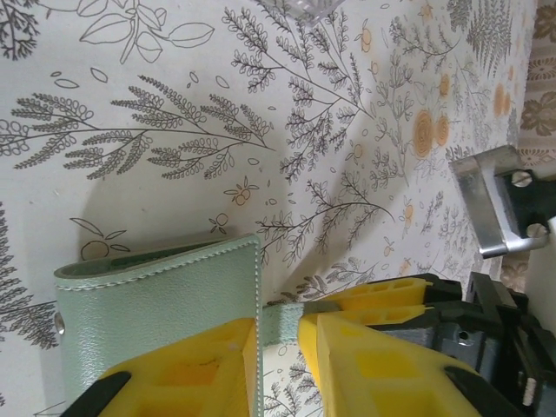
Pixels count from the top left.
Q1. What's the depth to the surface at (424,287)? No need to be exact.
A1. 168 millimetres

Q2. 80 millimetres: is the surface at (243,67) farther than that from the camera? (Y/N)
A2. Y

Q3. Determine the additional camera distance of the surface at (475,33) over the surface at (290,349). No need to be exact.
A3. 138 millimetres

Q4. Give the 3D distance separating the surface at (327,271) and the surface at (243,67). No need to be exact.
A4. 127 millimetres

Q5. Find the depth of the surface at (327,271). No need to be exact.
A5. 211 millimetres

